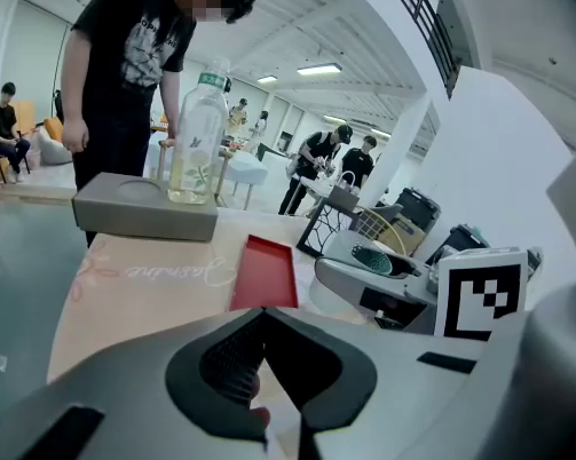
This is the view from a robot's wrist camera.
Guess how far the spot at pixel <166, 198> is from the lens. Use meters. 0.247 m
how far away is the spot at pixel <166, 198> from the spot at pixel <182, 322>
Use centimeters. 20.2 cm
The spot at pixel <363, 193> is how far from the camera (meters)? 2.405 m
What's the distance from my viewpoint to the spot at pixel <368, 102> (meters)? 3.459 m
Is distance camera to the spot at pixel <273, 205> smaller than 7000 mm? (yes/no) Yes
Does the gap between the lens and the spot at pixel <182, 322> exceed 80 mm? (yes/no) Yes
